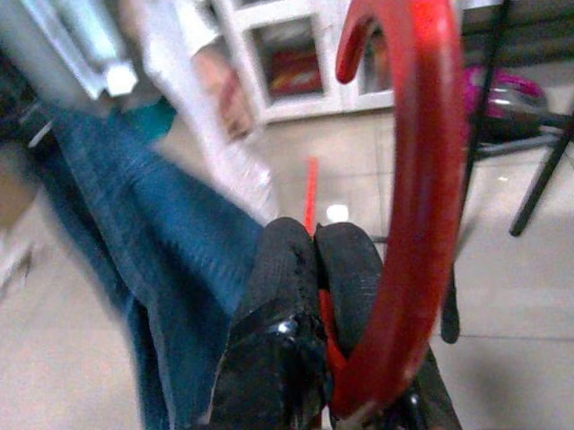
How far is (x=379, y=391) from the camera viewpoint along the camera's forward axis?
0.225 ft

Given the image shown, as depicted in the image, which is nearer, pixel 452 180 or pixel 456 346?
pixel 452 180

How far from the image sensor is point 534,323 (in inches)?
30.79

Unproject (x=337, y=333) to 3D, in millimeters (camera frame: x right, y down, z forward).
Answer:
(9, 22, 63)

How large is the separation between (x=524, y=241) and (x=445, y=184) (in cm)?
99.1

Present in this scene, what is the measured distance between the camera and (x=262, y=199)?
80.2 cm

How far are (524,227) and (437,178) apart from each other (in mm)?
970

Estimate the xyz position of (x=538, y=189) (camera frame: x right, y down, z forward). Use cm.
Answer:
(54.7, -4.4, 77.7)

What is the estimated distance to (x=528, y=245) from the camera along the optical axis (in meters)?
0.875

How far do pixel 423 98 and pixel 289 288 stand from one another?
4.2 cm

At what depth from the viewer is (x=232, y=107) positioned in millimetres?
554

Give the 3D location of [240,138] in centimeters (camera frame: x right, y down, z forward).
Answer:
(-7.7, -11.9, 59.9)

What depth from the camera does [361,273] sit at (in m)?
0.068

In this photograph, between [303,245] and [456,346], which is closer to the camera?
[303,245]

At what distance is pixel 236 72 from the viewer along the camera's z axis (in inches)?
21.50

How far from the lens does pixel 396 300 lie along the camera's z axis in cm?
6.7

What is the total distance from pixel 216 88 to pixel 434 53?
0.514 metres

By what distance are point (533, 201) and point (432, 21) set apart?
907mm

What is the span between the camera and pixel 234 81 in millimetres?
544

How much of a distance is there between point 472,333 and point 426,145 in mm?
879
